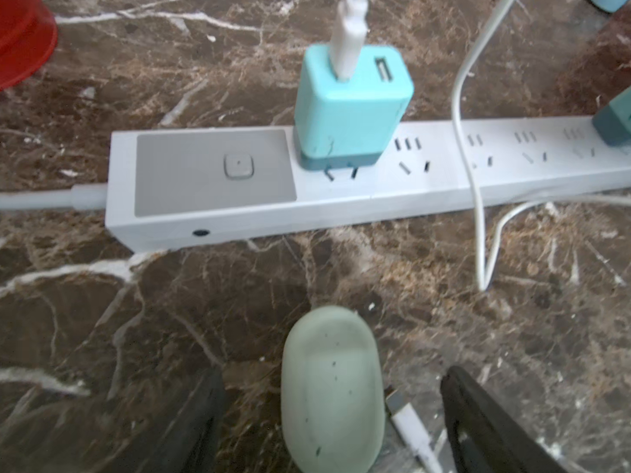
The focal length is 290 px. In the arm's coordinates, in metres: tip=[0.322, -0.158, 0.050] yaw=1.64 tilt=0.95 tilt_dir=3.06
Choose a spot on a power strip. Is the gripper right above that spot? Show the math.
Power strip: pixel (536, 159)
Where the gripper would land: (321, 382)
Offset right in the image ≈ 0.130 m
Offset up in the image ≈ 0.111 m
Image right, in the arm's axes = (cos(yaw), sin(yaw)) = (cos(1.64), sin(1.64)) = (-0.069, 0.998)
Image up, in the arm's axes = (-sin(yaw), cos(yaw)) = (-0.998, -0.069)
Move = offset right * image right + offset up * image up = 0.130 * (-0.069, 0.998) + 0.111 * (-0.998, -0.069) = (-0.120, 0.122) m
New position = tip + move = (0.322, -0.158) + (-0.120, 0.122) = (0.202, -0.036) m
Distance to move = sqrt((-0.120)^2 + 0.122^2) = 0.171 m
Lined up (within 0.02 m)? 0.171 >= 0.02, so no
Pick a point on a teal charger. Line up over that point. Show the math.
Teal charger: pixel (348, 114)
Where the gripper would land: (321, 382)
Offset right in the image ≈ 0.002 m
Offset up in the image ≈ 0.084 m
Image right, in the arm's axes = (cos(yaw), sin(yaw)) = (cos(1.64), sin(1.64)) = (-0.069, 0.998)
Image up, in the arm's axes = (-sin(yaw), cos(yaw)) = (-0.998, -0.069)
Move = offset right * image right + offset up * image up = 0.002 * (-0.069, 0.998) + 0.084 * (-0.998, -0.069) = (-0.084, -0.004) m
New position = tip + move = (0.322, -0.158) + (-0.084, -0.004) = (0.238, -0.162) m
Distance to move = sqrt((-0.084)^2 + (-0.004)^2) = 0.084 m
Already lined up (within 0.02 m)? 0.084 >= 0.02, so no
